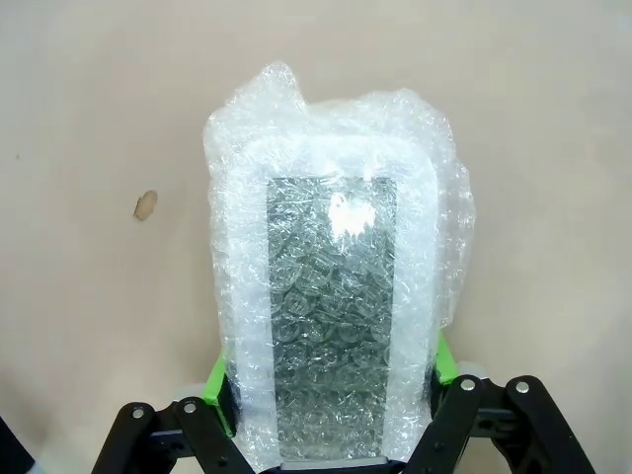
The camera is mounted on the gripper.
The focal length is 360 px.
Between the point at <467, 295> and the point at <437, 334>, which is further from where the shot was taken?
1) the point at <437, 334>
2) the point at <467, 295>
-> 2
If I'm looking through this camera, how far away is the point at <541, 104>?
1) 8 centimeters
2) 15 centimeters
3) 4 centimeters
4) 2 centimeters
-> 2
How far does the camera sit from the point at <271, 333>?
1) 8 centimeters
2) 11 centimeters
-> 2
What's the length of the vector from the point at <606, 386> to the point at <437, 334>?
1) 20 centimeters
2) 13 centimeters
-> 1
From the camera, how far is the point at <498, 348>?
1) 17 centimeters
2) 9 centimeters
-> 1
